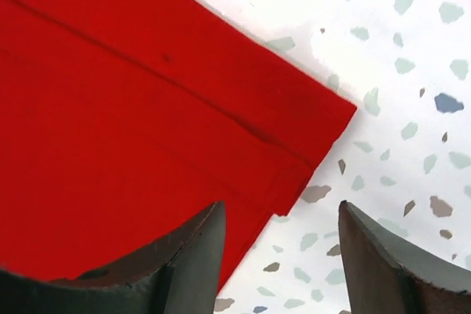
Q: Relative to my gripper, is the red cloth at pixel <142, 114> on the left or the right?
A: Left
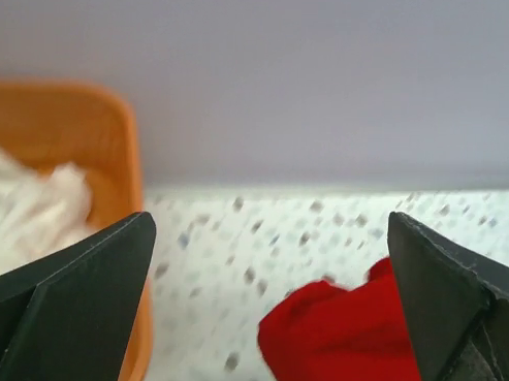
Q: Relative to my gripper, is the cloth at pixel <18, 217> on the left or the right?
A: Left
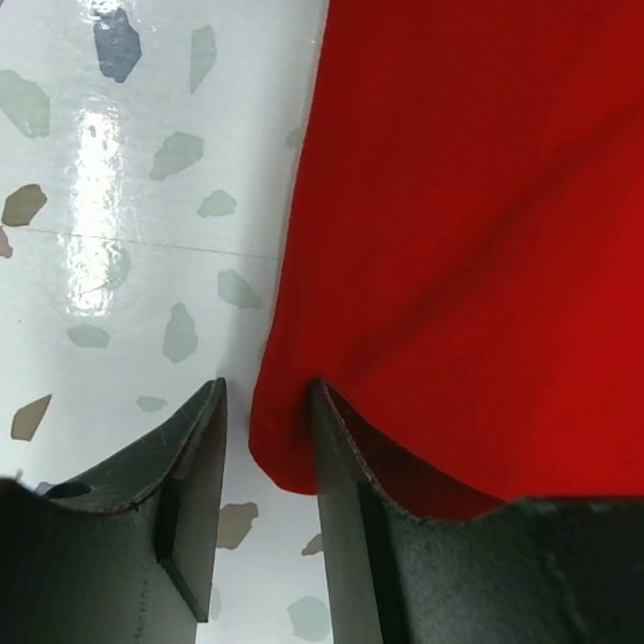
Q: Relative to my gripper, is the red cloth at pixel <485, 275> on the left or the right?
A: Right
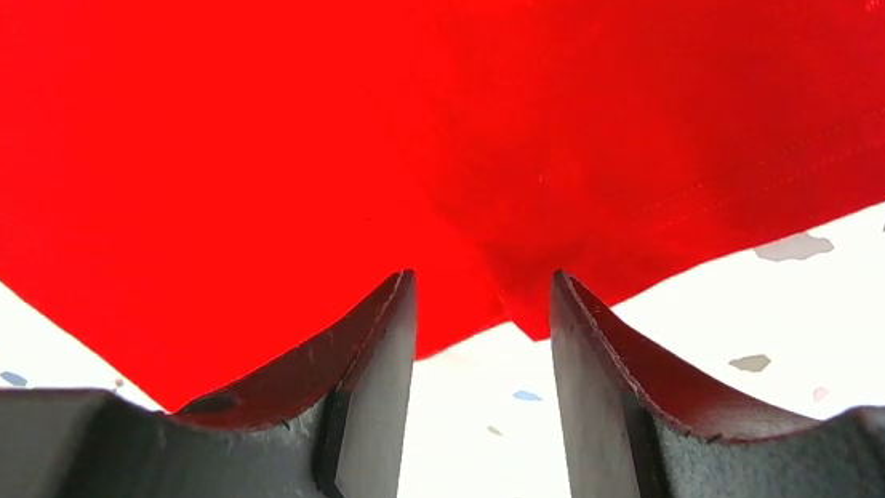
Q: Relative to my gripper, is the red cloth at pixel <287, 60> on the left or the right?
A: Left
